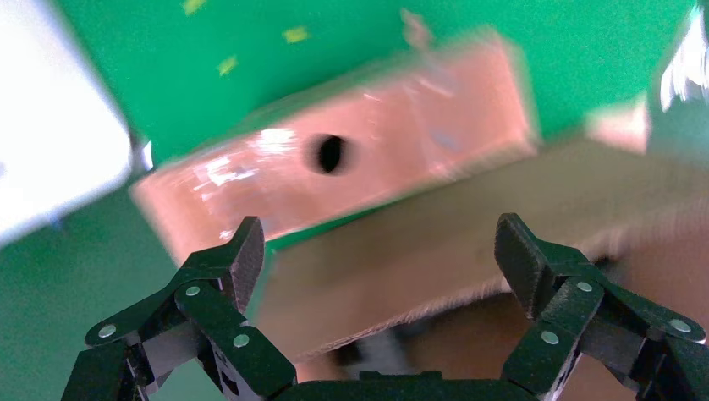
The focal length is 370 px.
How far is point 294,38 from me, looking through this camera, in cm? 34.8cm
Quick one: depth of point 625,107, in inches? 14.3in
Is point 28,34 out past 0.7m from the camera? no
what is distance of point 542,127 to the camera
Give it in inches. 14.8in
